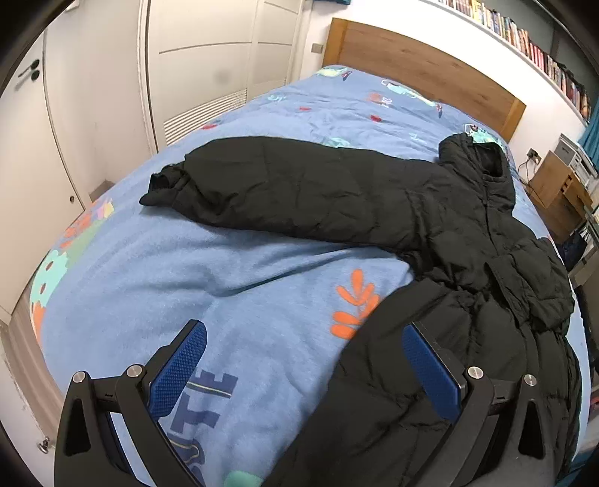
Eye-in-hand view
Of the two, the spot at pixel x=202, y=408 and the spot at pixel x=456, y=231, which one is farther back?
The spot at pixel x=456, y=231.
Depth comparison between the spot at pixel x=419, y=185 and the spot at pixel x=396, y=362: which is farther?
The spot at pixel x=419, y=185.
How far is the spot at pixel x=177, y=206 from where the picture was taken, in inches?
9.5in.
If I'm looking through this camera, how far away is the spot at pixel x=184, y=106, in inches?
28.4in.
